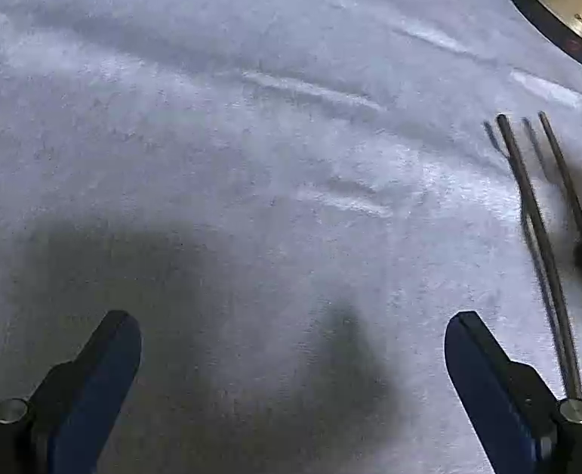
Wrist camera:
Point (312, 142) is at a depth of 8.4 in.
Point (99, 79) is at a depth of 7.6 in.
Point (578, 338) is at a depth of 8.0 in.
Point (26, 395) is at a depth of 4.8 in.
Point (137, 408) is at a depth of 5.2 in.
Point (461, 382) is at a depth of 4.1 in.
